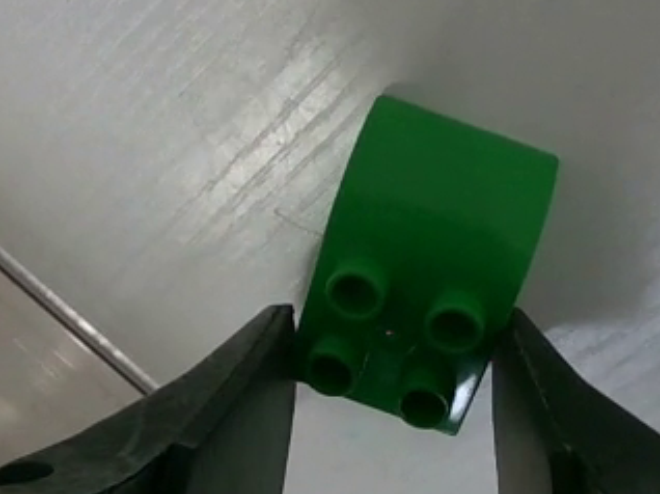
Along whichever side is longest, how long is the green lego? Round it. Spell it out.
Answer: Five centimetres.
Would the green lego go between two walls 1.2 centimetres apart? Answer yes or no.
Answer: No.
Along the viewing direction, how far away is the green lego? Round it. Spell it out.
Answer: Thirteen centimetres.
